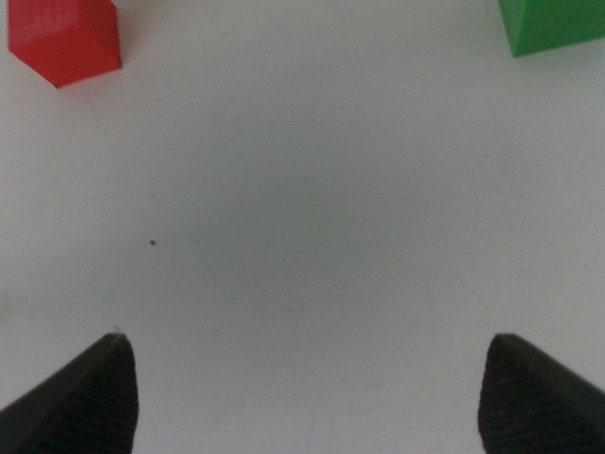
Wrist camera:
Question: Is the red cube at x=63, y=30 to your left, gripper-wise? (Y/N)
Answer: Y.

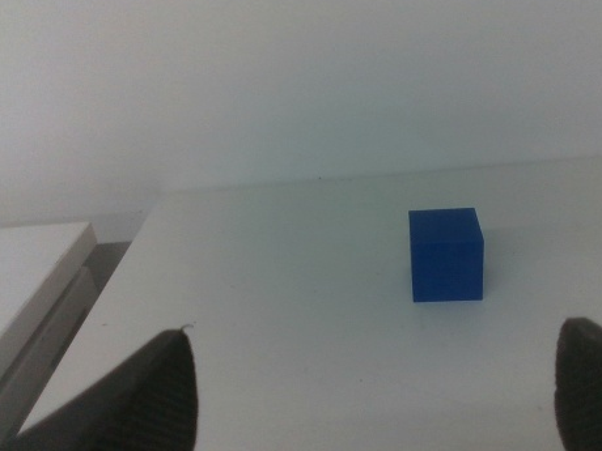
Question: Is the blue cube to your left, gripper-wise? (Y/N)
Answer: N.

